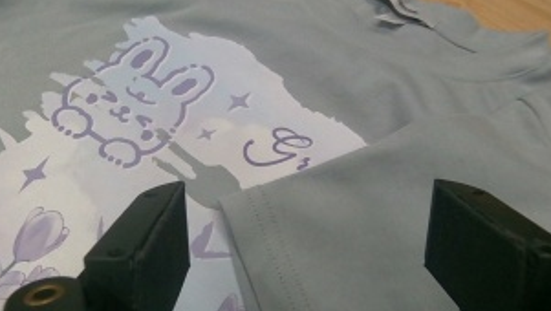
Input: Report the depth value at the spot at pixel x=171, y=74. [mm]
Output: I'd say 208 millimeters.
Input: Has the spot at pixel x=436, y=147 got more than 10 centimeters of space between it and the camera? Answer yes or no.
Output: Yes.
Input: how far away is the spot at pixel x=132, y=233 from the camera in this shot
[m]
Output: It's about 0.072 meters away.
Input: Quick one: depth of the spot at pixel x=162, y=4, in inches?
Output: The spot at pixel x=162, y=4 sits about 9.2 inches away.
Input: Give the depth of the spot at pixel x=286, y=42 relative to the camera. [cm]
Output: The depth is 22.4 centimeters.
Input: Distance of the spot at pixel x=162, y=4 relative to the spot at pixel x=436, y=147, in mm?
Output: approx 171 millimeters
